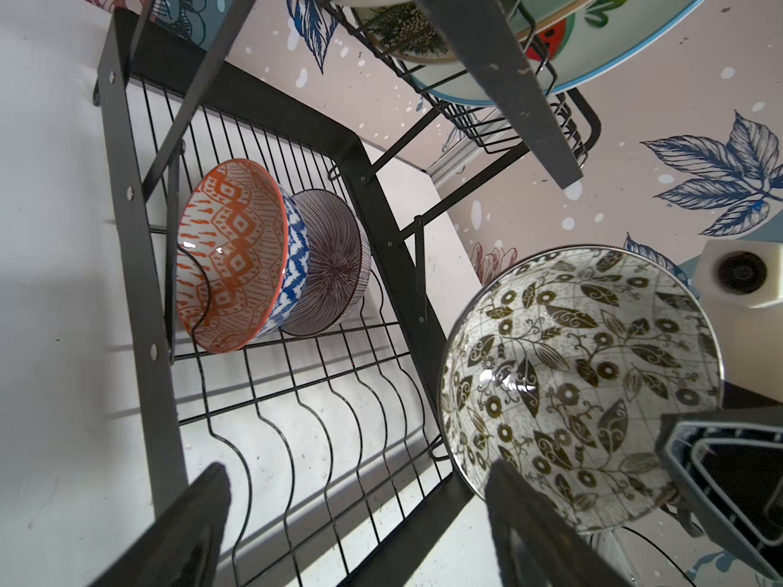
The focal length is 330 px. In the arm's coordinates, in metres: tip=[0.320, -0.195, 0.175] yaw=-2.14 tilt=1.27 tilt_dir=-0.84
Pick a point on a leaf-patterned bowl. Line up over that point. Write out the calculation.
Leaf-patterned bowl: at (581, 347)
Going straight down, the gripper lands at: (160, 533)
Offset right in the picture ≈ 0.130 m
Offset up in the picture ≈ 0.071 m
Picture right, in the arm's axes = (cos(yaw), sin(yaw)) = (cos(-2.14), sin(-2.14)) = (-0.539, -0.842)
Picture up, in the arm's axes = (-sin(yaw), cos(yaw)) = (0.842, -0.539)
Move = offset right · picture right + offset up · picture up = 0.130 · (-0.539, -0.842) + 0.071 · (0.842, -0.539) = (-0.010, -0.148) m
New position = tip + move = (0.320, -0.195) + (-0.010, -0.148) = (0.310, -0.343) m
Distance to move = √((-0.010)² + (-0.148)²) = 0.148 m
Lined up to begin with (within 0.02 m)? 0.148 ≥ 0.02, so no
